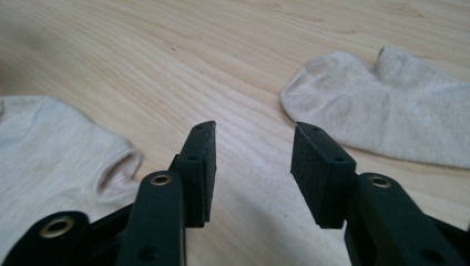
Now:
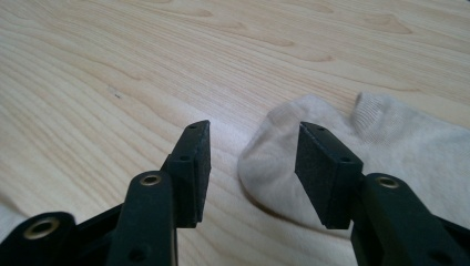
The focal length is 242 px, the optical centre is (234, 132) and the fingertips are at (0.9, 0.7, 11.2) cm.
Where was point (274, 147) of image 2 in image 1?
[309, 88]
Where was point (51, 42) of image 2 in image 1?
[113, 9]
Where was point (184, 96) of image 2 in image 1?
[230, 52]
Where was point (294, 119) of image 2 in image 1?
[325, 69]
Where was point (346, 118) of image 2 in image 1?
[370, 67]
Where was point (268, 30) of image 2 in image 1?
[300, 9]
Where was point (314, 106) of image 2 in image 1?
[343, 58]
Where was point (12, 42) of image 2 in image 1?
[80, 7]
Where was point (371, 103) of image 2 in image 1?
[392, 54]
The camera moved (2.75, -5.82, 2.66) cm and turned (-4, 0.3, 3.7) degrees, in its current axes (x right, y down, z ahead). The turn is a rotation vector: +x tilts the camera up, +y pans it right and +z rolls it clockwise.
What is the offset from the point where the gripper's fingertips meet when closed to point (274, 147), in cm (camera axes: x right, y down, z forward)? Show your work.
Same point in image 1: (309, 88)
Lens distortion: small
Corrected for the turn = (309, 88) rotated by (4, -0.3, -3.7) degrees = (305, 66)
Parallax in y = 66 - 147 = -81 px
Pixels from centre = 66 - 132 = -66 px
Depth = (focal length · move down - pixels from centre · move ahead) / parallax = (242 · (-5.82) - (-66) · 2.66) / (-81) = (-1408.44 - (-175.56)) / (-81) = -1232.88 / (-81) = 15.2 cm
Right of the camera = (x - centre x) · depth / focal length = (274 - 234) · 15.2 / 242 = 2.5 cm
Down from the camera = (y - centre y) · depth / focal length = (147 - 132) · 15.2 / 242 = 0.9 cm
Offset = (right, down, depth) - fingertips = (2.5, 0.9, 15.2) - (0.9, 0.7, 11.2) = (1.6, 0.2, 4.0) cm
Between the fingers? no
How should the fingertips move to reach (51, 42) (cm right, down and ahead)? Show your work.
Same point in image 1: (113, 9)
Lens distortion: small
Corrected for the turn = (113, 9) rotated by (4, -0.3, -3.7) degrees = (98, -5)
Parallax in x = 98 - 51 = 47 px
Pixels from centre = 98 - 234 = -136 px
Depth = (focal length · move right - pixels from centre · move ahead) / parallax = (242 · 2.75 - (-136) · 2.66) / 47 = (665.5 - (-361.76)) / 47 = 1027.26 / 47 = 21.9 cm
Right of the camera ≈ -16.8 cm
Down from the camera ≈ -8.3 cm
Offset = (right, down, depth) - fingertips = (-16.8, -8.3, 21.9) - (0.9, 0.7, 11.2) = (-17.7, -9.0, 10.7) cm
Between the fingers? no
